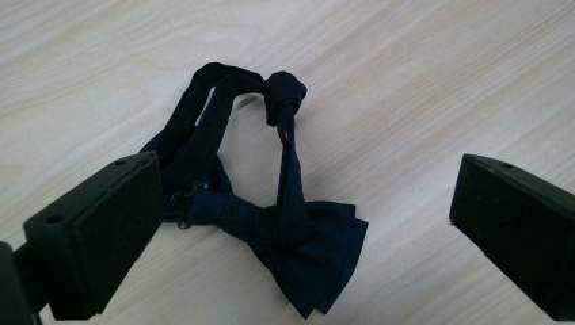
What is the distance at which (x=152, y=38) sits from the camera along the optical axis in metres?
0.16

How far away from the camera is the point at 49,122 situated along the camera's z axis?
0.15 m

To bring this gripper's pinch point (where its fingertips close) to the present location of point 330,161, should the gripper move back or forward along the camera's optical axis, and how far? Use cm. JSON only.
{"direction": "forward", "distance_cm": 4.0}

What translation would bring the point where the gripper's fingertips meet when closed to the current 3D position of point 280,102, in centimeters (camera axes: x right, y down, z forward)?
(-1.3, -3.2, 1.0)

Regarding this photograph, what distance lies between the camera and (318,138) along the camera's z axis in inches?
6.04

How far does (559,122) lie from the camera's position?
0.16 m

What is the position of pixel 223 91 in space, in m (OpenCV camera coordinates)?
(-0.029, -0.033, 0.135)

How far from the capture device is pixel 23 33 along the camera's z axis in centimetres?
15.5

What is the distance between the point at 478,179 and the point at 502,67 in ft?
0.39

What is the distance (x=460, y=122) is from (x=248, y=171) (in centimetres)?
11.6

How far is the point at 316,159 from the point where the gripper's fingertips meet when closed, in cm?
4.1

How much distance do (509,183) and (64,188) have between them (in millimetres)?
182

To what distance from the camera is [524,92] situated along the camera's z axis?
0.16m

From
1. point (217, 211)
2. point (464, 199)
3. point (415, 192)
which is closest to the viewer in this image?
point (464, 199)

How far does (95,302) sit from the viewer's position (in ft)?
0.20

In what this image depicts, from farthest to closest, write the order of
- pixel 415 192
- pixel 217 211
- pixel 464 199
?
pixel 415 192, pixel 217 211, pixel 464 199

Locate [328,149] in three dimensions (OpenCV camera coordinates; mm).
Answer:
(22, -6, 153)

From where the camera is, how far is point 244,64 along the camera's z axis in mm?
157

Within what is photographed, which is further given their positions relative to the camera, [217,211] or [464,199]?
[217,211]

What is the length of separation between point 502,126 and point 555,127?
30 mm

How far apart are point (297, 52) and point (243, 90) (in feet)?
0.13

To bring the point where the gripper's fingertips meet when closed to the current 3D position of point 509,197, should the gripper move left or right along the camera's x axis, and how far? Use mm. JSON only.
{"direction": "right", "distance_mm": 45}

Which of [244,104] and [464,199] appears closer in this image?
[464,199]

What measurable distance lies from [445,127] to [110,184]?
0.16 m

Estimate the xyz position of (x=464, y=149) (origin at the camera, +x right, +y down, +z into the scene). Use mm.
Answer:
(95, -7, 155)

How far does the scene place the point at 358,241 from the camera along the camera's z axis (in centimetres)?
14.5
